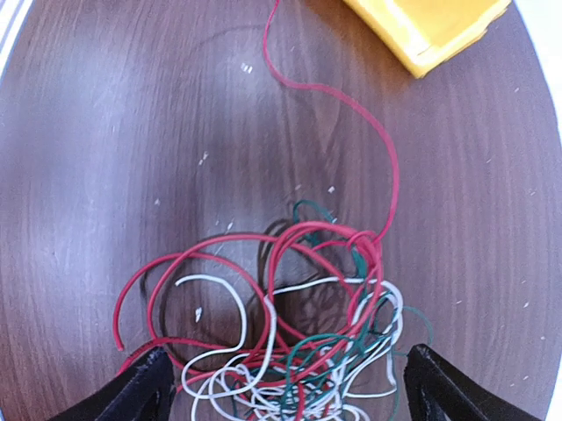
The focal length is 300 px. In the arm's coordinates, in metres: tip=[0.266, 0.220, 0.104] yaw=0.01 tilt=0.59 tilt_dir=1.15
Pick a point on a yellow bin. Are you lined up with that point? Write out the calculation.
Yellow bin: pixel (424, 31)
Where the gripper would land: (248, 309)
Offset right in the image ≈ 0.134 m
Offset up in the image ≈ 0.213 m
Image right, in the arm's axes = (cos(yaw), sin(yaw)) = (cos(0.01), sin(0.01)) = (1.000, 0.010)
Image up, in the arm's axes = (-sin(yaw), cos(yaw)) = (-0.010, 1.000)
Move = offset right × image right + offset up × image up = 0.134 × (1.000, 0.010) + 0.213 × (-0.010, 1.000) = (0.132, 0.214) m
Goal = tip + move = (0.266, 0.220) + (0.132, 0.214) = (0.398, 0.434) m
Distance to move = √(0.132² + 0.214²) = 0.251 m
Lined up (within 0.02 m)? 0.251 ≥ 0.02, so no
